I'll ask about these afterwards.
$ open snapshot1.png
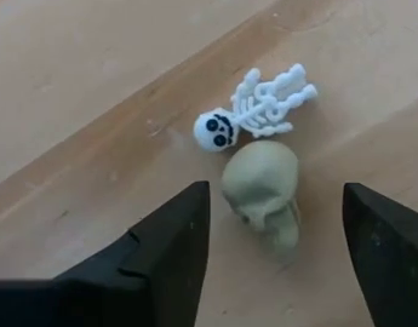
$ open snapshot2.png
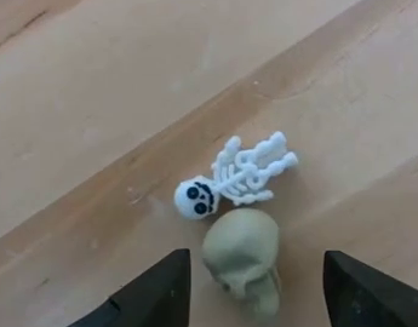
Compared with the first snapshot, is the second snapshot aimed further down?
No.
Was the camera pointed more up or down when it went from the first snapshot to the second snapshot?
Up.
